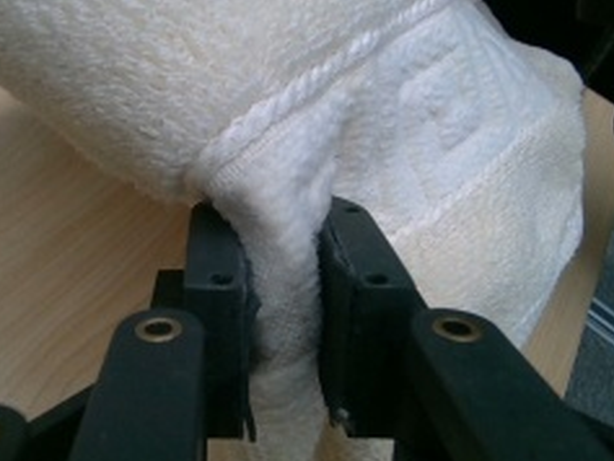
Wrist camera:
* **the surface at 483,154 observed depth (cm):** 13.3
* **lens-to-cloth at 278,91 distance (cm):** 9.3
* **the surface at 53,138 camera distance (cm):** 20.5
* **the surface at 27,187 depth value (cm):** 18.9
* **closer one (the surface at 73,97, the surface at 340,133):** surface at 73,97
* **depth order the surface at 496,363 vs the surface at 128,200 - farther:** surface at 128,200
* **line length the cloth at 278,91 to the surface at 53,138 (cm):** 14.6
